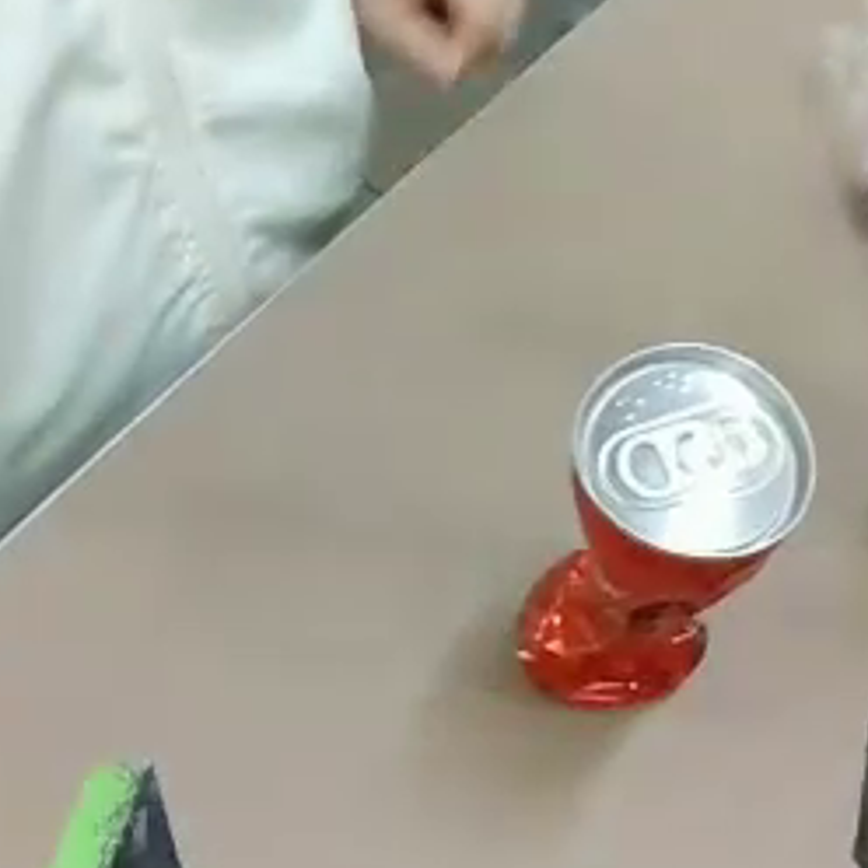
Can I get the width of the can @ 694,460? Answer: around 4.1 cm
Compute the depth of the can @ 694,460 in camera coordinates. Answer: around 25.6 cm
